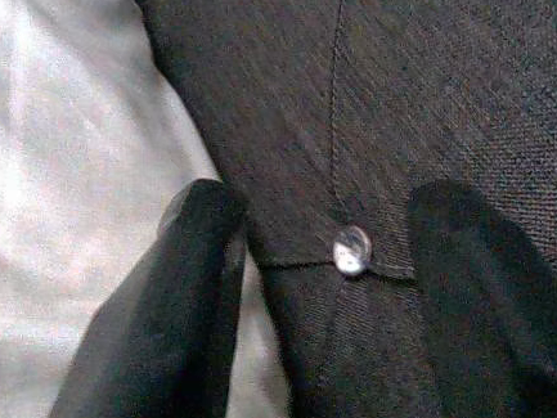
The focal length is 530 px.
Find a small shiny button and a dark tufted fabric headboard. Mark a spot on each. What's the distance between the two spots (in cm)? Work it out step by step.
Small shiny button: pixel (350, 248), depth ≈ 18.1 cm
Dark tufted fabric headboard: pixel (492, 28), depth ≈ 13.5 cm
Gap across the image ≈ 7.1 cm
Depth gap = 18.1 - 13.5 = 4.6 cm
Straight-line distance = √(gap across the image² + depth gap²) = √(7.1² + 4.6²) = 8.5 cm
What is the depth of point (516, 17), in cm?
13.0
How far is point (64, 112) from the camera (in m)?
0.177
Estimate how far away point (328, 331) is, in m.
0.190
